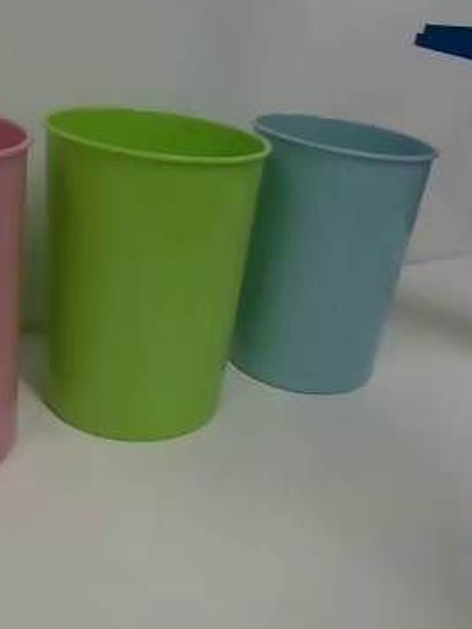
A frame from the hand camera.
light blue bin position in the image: (327,274)
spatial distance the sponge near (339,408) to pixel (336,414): Can't see any sponge
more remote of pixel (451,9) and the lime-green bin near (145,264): Pixel (451,9)
